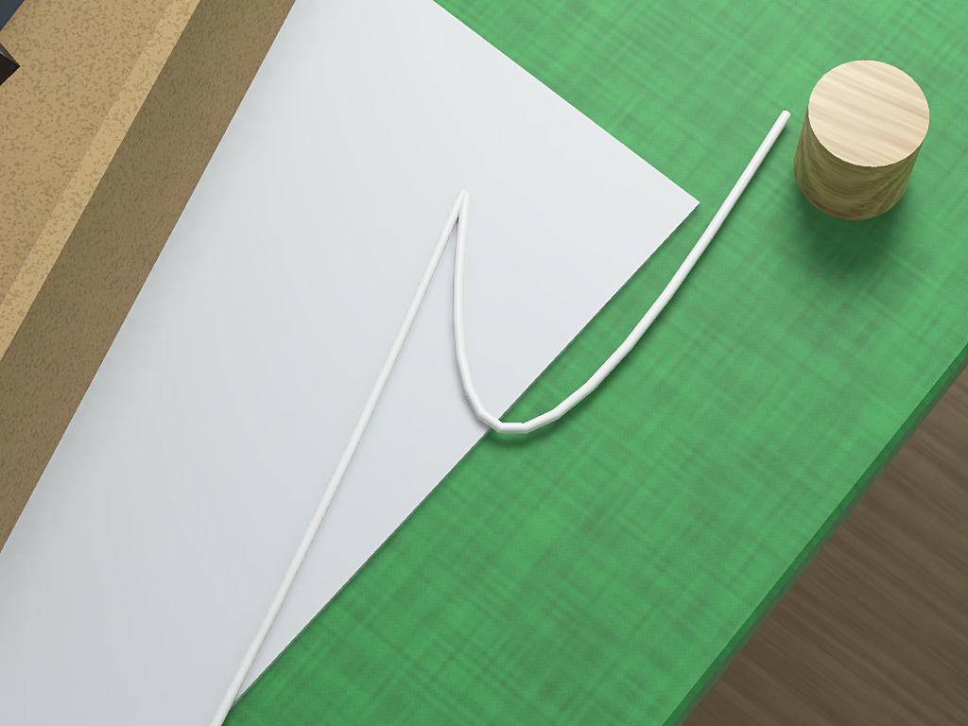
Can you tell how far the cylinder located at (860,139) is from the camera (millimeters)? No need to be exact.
679
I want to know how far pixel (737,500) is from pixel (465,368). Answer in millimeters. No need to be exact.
89
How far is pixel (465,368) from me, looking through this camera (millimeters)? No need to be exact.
684
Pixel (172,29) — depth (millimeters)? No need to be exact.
645
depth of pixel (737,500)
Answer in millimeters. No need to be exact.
673
